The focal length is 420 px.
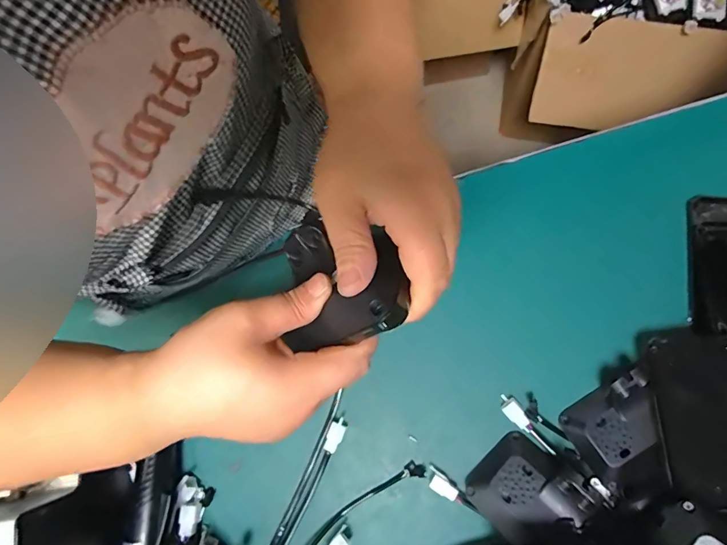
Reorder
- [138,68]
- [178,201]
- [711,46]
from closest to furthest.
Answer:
[138,68]
[178,201]
[711,46]

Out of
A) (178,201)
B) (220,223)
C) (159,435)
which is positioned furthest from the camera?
(220,223)

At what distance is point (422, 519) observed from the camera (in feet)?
1.493

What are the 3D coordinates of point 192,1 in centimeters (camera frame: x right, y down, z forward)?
(-8.1, -13.0, 21.1)

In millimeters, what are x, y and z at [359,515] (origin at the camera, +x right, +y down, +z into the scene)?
(-3, 263, 462)

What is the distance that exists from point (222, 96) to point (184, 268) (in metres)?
0.170

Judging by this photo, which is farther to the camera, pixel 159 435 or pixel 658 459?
pixel 658 459

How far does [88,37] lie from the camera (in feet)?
0.617

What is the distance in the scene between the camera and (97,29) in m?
0.188

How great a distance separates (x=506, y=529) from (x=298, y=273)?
33.3 centimetres

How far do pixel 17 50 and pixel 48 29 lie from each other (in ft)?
0.046

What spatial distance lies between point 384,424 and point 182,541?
0.796ft

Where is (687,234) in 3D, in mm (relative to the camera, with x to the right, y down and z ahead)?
(375, -44, 462)

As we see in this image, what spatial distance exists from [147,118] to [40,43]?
50 mm

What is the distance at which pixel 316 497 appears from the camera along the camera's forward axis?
46.7 cm

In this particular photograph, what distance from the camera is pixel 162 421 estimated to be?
0.766 ft

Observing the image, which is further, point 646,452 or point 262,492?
point 262,492

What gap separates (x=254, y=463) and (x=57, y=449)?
0.281 meters

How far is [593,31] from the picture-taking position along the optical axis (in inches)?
32.58

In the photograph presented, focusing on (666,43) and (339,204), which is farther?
(666,43)

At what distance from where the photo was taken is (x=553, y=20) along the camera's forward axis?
801 millimetres

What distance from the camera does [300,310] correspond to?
0.251m

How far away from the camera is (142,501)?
45.7 centimetres
